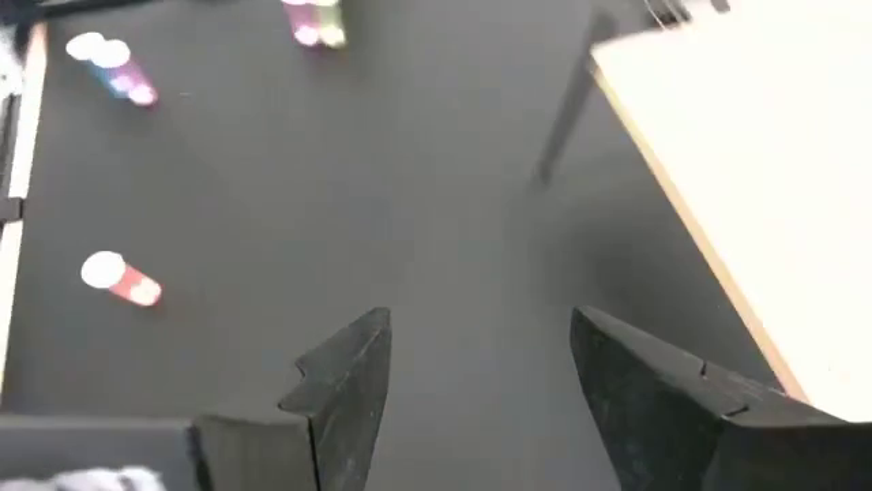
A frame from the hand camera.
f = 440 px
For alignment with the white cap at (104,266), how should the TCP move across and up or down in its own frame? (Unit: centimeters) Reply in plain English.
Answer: Shift 25.8 cm left and 7.1 cm down.
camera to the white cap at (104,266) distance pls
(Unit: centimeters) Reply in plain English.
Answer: 32.3 cm, roughly.
